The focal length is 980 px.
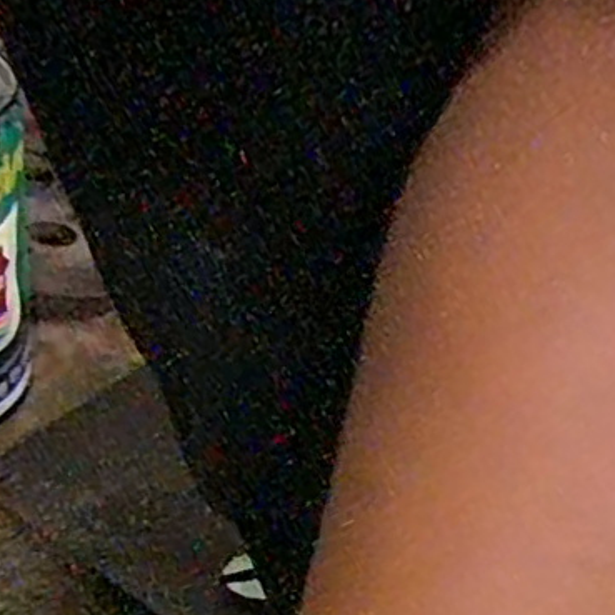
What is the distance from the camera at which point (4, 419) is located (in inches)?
25.11

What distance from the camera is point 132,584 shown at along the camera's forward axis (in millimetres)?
534

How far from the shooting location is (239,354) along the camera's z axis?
1.945ft

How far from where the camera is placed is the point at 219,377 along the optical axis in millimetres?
593

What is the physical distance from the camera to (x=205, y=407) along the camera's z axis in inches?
23.49

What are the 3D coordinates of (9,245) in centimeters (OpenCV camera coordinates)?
(-18.0, -3.6, 58.8)

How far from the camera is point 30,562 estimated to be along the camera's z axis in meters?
0.54

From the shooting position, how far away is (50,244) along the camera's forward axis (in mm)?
807

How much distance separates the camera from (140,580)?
0.54 metres

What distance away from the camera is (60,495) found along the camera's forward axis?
0.59 m
